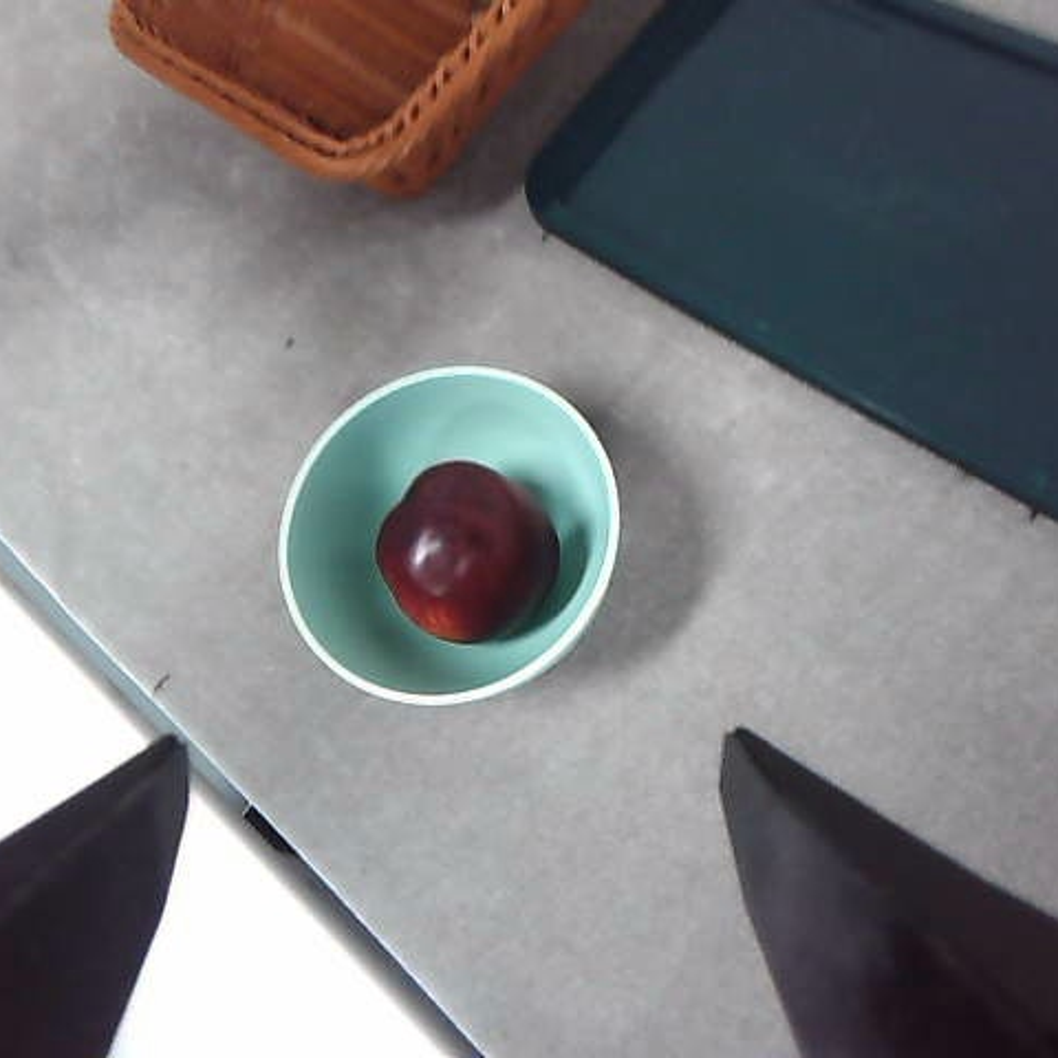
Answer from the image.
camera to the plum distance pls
~0.325 m
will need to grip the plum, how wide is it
~0.058 m
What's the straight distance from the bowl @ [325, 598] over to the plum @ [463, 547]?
~0.058 m
